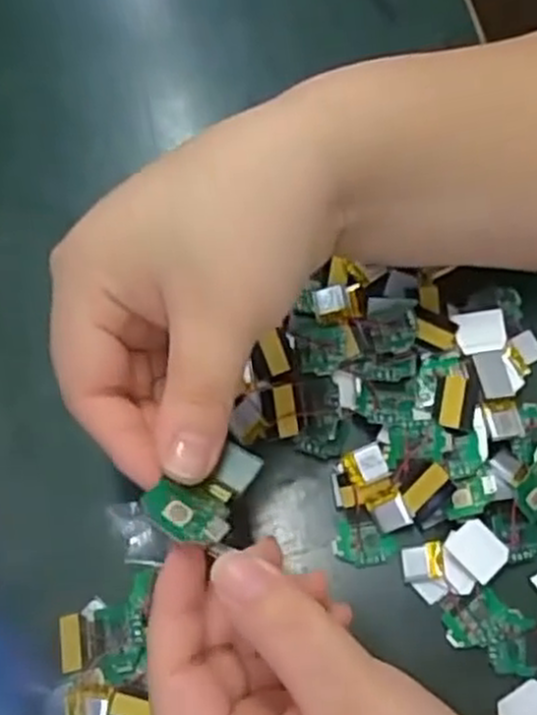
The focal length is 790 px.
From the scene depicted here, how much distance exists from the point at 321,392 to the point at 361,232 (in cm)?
7.1

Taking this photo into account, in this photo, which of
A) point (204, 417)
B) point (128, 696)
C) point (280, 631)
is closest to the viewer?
point (280, 631)

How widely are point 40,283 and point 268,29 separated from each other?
0.18m

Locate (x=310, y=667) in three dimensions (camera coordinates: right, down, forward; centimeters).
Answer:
(1.1, 8.4, 20.2)

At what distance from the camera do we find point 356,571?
0.30m

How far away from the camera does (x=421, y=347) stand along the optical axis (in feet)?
1.08

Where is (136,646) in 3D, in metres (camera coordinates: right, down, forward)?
(-0.050, 0.109, 0.287)

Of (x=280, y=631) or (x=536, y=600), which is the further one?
(x=536, y=600)

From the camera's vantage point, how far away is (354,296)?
0.35 m

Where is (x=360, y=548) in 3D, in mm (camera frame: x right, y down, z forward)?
(37, 77, 307)

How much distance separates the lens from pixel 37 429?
0.34 meters

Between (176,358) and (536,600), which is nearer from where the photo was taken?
(176,358)

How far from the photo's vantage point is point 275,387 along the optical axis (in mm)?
330

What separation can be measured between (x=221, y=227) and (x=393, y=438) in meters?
0.12

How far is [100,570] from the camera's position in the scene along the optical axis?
312 millimetres

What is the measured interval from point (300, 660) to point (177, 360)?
0.10 m

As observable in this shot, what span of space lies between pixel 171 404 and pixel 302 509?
102mm

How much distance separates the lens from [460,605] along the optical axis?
293mm

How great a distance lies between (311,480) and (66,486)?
10.2 cm

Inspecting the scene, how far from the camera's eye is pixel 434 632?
0.29 m

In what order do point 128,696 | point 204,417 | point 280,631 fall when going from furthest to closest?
point 128,696 > point 204,417 > point 280,631

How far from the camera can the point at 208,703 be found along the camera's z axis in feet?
0.70
